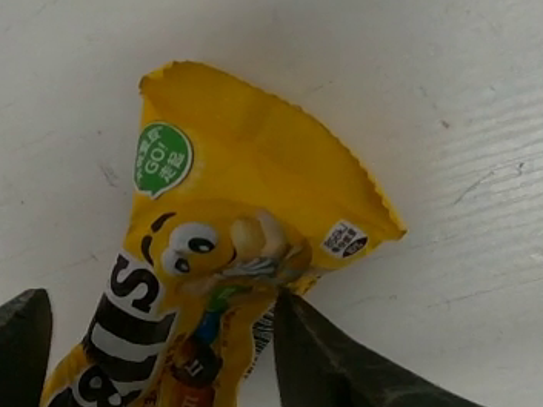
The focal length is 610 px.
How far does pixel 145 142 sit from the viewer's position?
12.8 cm

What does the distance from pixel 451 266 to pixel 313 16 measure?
6.6 centimetres

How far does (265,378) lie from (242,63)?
0.09 meters

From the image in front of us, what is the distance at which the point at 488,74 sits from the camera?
0.443ft

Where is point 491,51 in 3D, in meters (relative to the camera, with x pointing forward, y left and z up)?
(0.133, -0.045, 0.031)

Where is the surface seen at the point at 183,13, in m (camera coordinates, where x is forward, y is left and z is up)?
(0.141, 0.020, 0.044)

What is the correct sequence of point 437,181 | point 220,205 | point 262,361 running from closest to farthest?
point 220,205 < point 437,181 < point 262,361

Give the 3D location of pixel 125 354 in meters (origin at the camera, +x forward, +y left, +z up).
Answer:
(0.127, 0.032, -0.033)

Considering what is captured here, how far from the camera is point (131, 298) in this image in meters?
0.12

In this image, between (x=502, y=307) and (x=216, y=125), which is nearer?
(x=216, y=125)

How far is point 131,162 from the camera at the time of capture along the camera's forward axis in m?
0.15

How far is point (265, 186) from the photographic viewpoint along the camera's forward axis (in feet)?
0.40

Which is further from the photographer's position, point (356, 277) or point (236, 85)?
point (356, 277)

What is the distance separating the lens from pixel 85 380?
5.04 inches

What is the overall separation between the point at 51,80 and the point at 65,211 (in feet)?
0.12

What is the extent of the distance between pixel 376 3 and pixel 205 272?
0.07m

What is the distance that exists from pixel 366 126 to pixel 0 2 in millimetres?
95

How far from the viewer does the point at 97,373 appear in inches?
5.03

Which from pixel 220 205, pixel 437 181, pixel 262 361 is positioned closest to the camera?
pixel 220 205

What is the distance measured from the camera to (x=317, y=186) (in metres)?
0.12

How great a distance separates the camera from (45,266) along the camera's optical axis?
17.1 cm

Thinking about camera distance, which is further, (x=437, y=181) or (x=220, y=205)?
(x=437, y=181)
